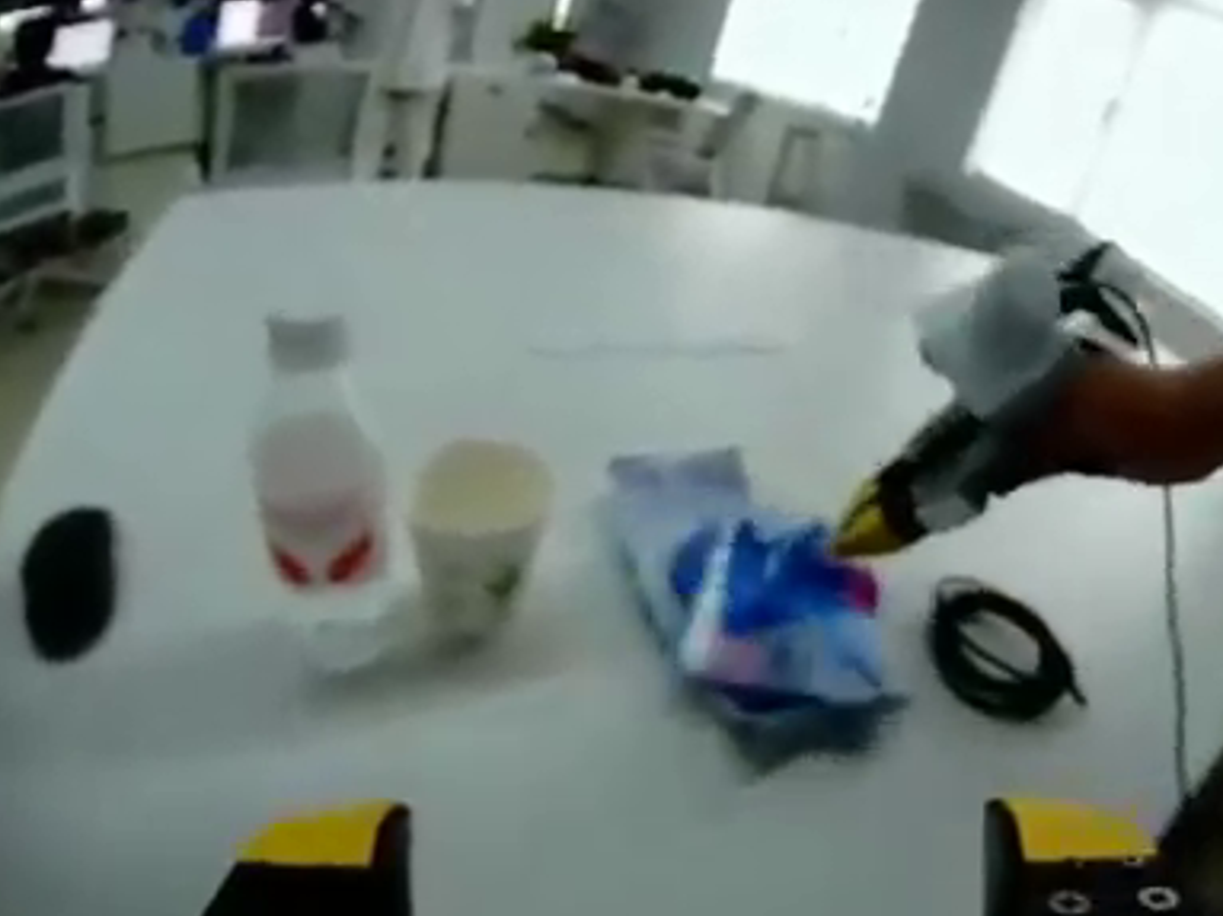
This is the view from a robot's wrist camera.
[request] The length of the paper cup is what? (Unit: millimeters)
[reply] 101 millimeters.
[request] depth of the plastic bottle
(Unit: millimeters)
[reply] 218 millimeters.
